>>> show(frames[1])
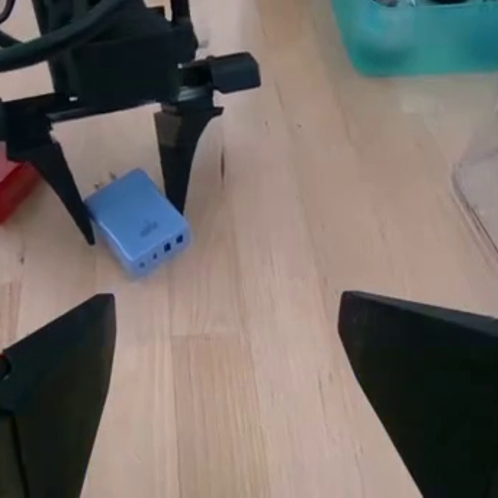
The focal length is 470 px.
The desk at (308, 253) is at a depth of 30.8 centimeters.
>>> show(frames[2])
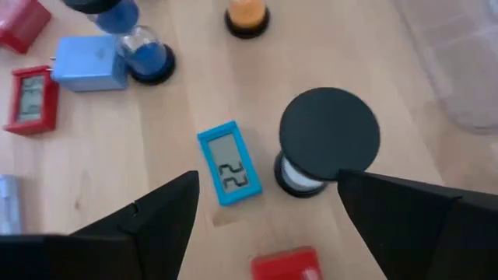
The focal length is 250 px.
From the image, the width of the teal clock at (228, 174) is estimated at 3.5 centimeters.
